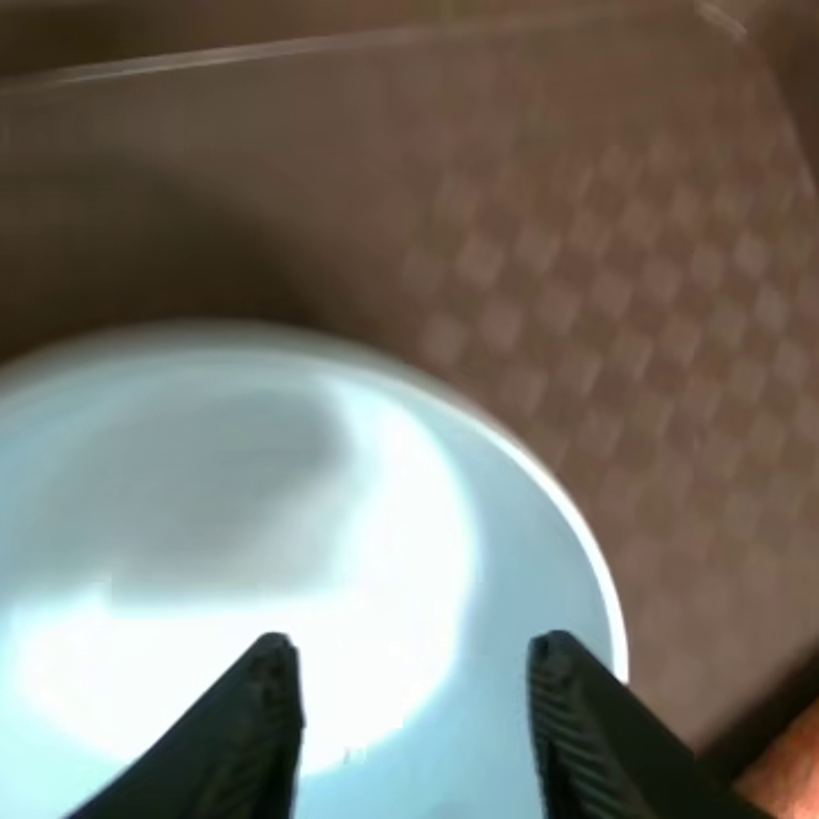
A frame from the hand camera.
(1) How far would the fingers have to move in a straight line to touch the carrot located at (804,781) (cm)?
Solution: 14.5
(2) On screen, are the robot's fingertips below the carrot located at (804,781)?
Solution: no
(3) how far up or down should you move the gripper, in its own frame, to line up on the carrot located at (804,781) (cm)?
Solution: 9.2 down
